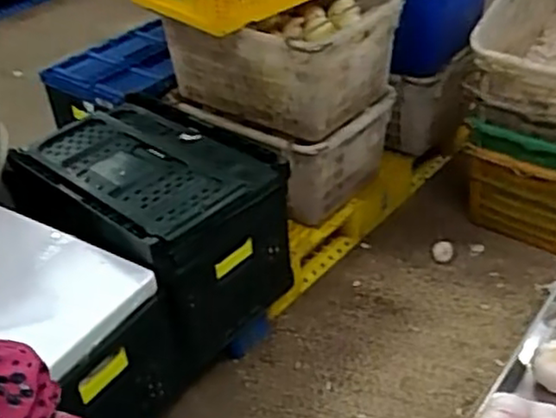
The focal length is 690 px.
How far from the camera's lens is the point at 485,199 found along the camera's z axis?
2.059 metres

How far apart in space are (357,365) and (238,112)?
0.744 metres

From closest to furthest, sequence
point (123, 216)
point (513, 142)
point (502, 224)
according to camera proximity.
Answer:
point (123, 216)
point (513, 142)
point (502, 224)

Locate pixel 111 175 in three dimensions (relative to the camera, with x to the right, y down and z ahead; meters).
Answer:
(-0.376, -0.075, 1.541)

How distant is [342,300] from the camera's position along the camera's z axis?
1961mm

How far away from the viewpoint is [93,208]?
1.444m

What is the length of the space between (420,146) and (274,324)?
2.591 feet

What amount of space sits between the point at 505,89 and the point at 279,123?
23.28 inches

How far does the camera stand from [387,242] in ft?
7.079

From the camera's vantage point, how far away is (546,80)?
68.17 inches

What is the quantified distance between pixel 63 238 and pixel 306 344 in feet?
2.420

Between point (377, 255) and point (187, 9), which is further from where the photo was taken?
point (377, 255)

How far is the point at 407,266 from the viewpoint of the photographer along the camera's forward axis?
206.9 cm

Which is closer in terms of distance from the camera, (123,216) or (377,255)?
(123,216)

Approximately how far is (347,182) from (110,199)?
784 millimetres

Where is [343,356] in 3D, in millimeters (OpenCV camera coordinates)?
(172, 391, 1814)

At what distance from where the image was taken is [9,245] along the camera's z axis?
1.500 meters

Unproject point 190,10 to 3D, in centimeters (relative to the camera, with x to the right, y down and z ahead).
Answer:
(-21.5, -48.3, 168.8)

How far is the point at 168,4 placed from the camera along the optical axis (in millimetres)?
1750

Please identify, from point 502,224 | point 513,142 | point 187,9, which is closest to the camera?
point 187,9

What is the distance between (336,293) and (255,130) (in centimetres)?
52.5

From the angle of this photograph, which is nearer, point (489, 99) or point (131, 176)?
point (131, 176)

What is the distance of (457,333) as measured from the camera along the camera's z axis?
1.824m
